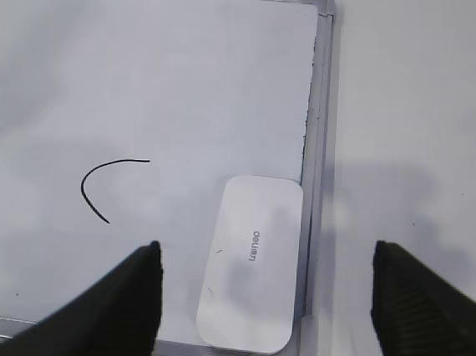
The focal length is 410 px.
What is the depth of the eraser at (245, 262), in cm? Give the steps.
Actual size ≈ 6.1 cm
Endpoints: (208, 259), (297, 268)
Size in the image = √((297 - 208)² + (268 - 259)²) = 89 px
Distance = focal length · actual size / size in the image = 410 · 6.1 / 89 = 28.1 cm
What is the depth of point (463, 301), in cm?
8.5
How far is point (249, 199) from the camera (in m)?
0.311
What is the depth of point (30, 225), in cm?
33.1
